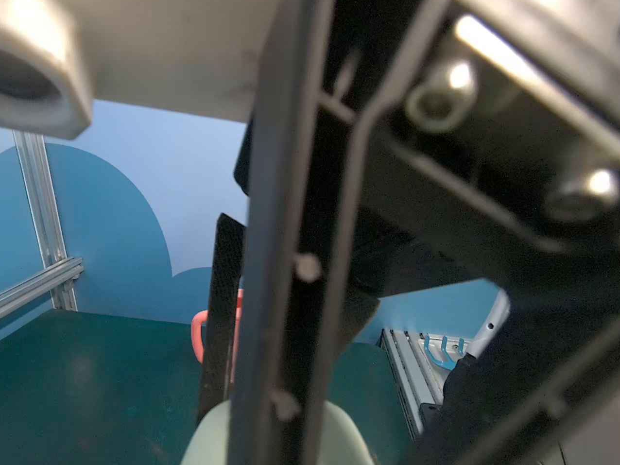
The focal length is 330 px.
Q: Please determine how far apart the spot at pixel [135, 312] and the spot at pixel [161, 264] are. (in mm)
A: roughly 123 millimeters
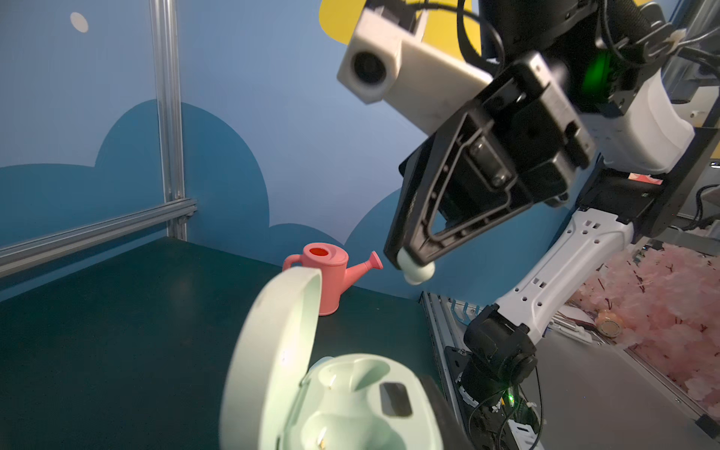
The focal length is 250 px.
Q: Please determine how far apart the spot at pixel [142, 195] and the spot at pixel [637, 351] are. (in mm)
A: roughly 1280 millimeters
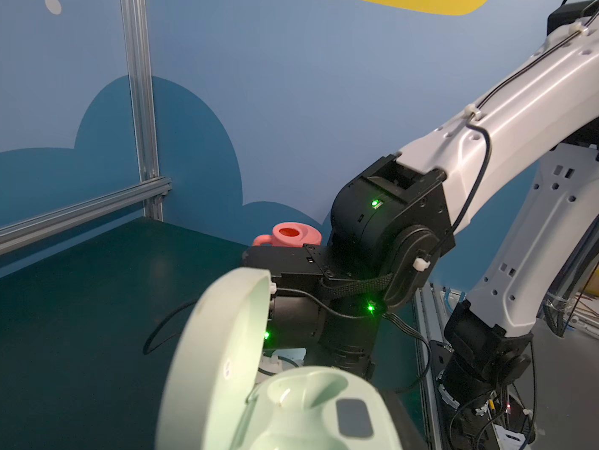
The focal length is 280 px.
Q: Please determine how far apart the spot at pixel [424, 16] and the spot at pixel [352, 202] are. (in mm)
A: roughly 458 millimeters
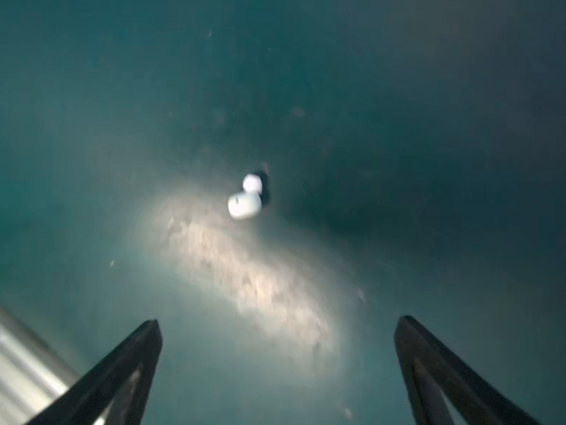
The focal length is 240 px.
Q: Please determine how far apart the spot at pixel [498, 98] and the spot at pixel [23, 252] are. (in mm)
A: roughly 349 millimeters
